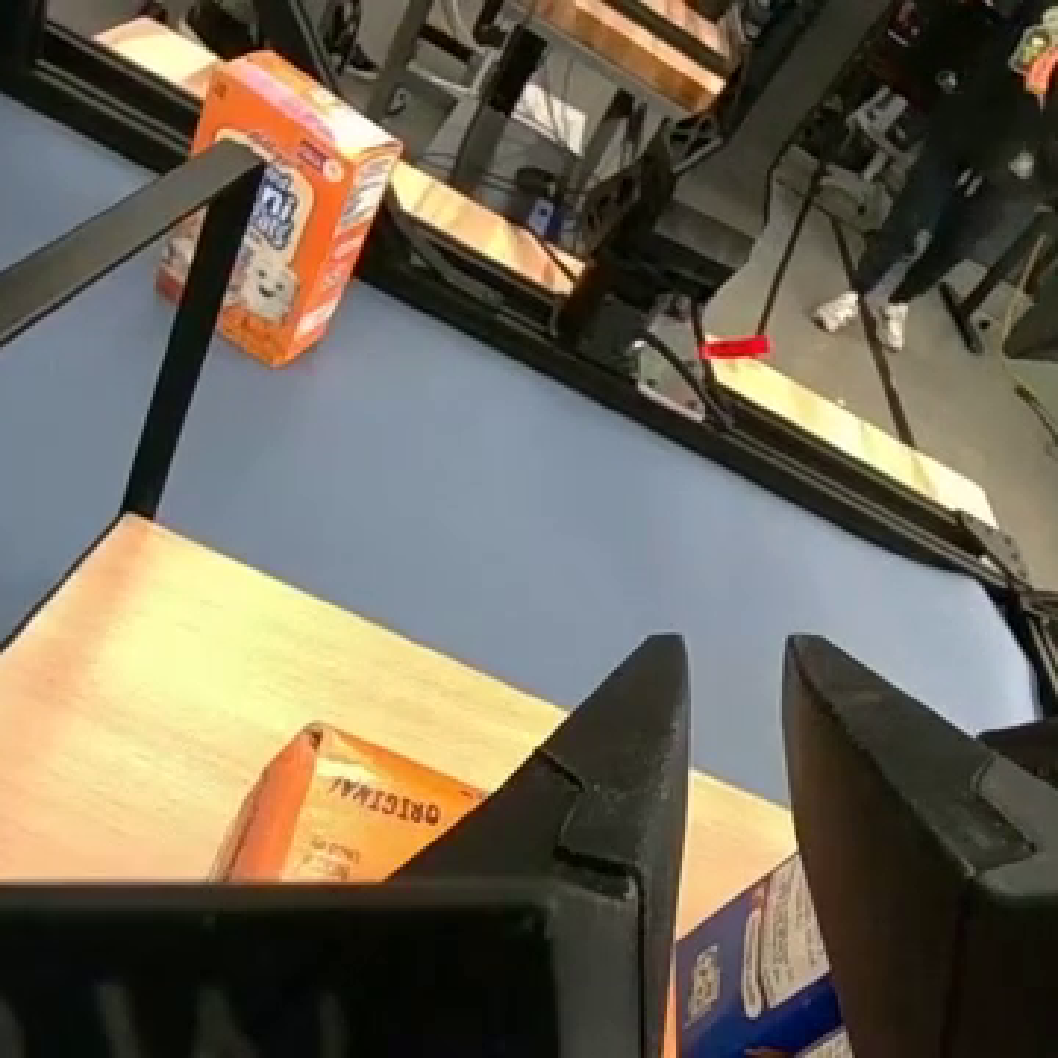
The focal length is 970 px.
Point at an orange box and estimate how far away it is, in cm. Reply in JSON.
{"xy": [327, 148], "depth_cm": 41.6}
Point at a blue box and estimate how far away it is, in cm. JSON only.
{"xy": [759, 1009], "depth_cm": 21.8}
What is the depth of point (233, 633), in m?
0.30
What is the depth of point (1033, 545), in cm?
315.4
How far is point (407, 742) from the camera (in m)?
0.31
